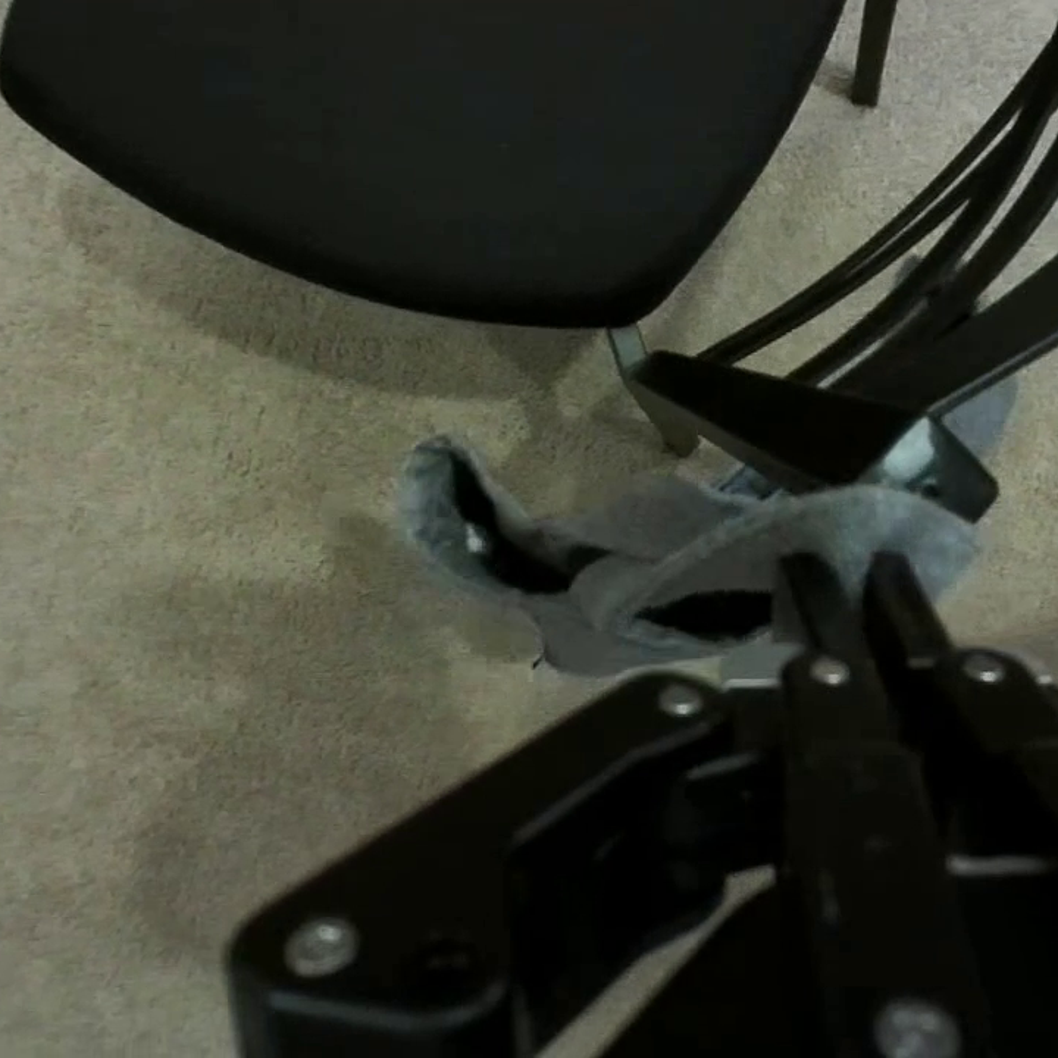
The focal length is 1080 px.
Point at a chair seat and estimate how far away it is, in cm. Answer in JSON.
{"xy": [484, 159], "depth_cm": 61.9}
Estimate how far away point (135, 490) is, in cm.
110.8
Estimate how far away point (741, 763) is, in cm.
12.2
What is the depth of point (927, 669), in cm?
13.2
